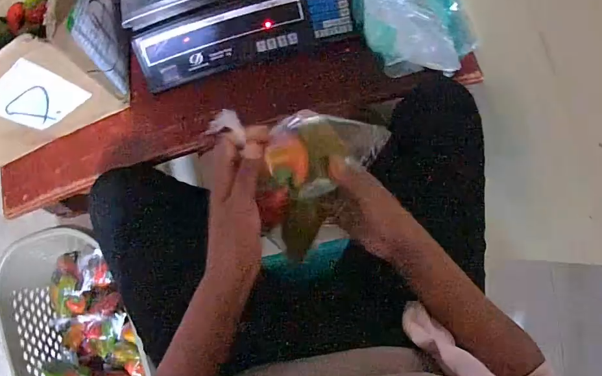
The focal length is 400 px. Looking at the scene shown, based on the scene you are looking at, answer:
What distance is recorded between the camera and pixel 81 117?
0.586m

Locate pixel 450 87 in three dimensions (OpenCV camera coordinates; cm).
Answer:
(21.0, -14.6, 52.5)

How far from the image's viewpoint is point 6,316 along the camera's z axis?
0.583m

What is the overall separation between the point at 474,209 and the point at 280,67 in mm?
341

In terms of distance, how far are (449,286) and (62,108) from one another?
21.63 inches

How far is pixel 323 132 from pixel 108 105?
1.252ft

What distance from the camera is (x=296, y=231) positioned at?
0.399 metres

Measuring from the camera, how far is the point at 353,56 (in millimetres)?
574

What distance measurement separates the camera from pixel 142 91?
1.943 feet

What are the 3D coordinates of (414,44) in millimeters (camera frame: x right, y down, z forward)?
(171, -221, 565)

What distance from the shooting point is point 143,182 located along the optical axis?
1.827ft

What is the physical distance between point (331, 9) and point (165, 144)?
1.055 ft

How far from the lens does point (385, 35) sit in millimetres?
561

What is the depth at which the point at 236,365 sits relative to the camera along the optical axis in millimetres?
316

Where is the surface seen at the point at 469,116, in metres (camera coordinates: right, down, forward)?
(0.232, -0.103, 0.512)

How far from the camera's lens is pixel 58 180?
592 mm
